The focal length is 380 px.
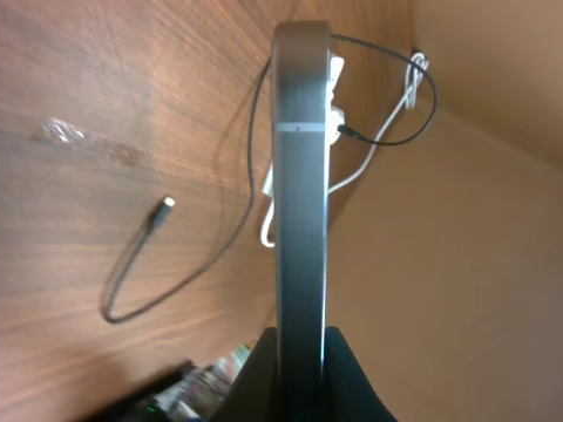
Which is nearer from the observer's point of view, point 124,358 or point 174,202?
point 174,202

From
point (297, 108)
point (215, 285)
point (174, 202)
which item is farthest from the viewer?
point (215, 285)

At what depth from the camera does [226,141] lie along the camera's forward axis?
40.1cm

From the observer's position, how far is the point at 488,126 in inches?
32.86

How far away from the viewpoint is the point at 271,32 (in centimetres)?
35.9

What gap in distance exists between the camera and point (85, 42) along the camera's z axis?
0.23 m

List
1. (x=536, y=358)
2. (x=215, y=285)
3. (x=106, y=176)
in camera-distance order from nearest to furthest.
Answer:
(x=106, y=176)
(x=215, y=285)
(x=536, y=358)

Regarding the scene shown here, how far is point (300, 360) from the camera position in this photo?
0.07 m

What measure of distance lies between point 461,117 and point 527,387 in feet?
2.05

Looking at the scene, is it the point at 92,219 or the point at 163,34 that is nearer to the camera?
the point at 163,34

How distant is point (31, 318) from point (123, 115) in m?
0.18

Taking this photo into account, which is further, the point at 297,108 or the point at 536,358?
the point at 536,358

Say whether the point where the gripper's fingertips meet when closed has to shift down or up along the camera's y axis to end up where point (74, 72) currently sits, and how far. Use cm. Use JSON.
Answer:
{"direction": "up", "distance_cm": 11.7}

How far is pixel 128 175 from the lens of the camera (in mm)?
316

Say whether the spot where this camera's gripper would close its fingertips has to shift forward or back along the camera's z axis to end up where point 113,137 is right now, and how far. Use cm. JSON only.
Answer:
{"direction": "forward", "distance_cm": 18.8}

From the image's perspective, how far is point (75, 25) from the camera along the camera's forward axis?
0.720ft

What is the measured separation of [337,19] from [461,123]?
579 mm

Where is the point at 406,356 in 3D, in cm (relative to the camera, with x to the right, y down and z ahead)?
(28.5, 33.3, 84.5)

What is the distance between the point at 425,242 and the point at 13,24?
841 mm

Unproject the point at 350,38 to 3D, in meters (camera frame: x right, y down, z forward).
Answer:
(0.088, -0.222, 0.481)

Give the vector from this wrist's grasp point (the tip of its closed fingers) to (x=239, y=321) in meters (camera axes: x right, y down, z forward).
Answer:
(-0.093, 0.204, 0.729)

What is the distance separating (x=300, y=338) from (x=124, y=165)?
27.4 centimetres

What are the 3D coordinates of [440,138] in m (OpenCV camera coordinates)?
(0.386, -0.175, 0.898)

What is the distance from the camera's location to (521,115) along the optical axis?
0.72 metres

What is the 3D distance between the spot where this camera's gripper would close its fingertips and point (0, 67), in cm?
21.3

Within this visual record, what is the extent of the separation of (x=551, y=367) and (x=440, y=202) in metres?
0.43

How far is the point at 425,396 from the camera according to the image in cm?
83.1
